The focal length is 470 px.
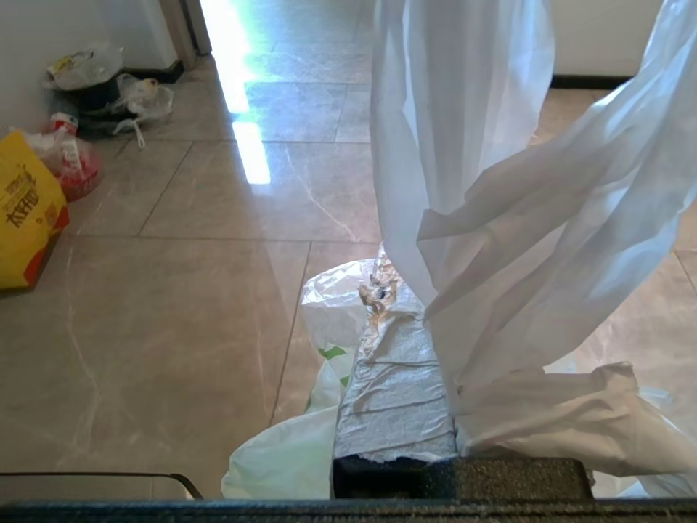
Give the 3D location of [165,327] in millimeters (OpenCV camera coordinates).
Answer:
(-359, 130, 961)

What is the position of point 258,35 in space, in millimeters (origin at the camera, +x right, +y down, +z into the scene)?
(-378, -956, 2018)

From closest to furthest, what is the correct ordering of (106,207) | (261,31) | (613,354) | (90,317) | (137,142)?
(613,354) < (90,317) < (106,207) < (137,142) < (261,31)

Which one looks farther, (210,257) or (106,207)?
(106,207)

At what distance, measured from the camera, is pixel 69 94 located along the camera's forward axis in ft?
4.48

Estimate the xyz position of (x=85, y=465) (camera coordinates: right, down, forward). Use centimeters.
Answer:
(-41.6, 32.5, 77.8)

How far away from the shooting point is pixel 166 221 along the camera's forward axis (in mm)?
1187

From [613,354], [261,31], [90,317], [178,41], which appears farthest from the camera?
[261,31]

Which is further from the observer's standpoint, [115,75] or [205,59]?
[205,59]

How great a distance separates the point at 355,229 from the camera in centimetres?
112.5

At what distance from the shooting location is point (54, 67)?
4.558ft

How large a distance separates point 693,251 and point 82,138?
1.70 metres

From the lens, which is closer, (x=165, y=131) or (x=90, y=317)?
(x=90, y=317)

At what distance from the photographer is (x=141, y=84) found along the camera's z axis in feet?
4.79

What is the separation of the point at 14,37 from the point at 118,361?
0.95m

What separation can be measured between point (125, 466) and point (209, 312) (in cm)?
31.3

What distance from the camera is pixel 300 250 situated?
3.569 feet

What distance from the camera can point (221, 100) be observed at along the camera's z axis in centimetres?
161.3

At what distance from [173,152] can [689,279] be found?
1.38m

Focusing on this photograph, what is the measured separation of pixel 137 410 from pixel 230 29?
1766mm

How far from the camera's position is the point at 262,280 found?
103.1cm

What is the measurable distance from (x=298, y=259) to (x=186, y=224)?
0.31 meters

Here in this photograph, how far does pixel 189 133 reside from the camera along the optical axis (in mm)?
1470
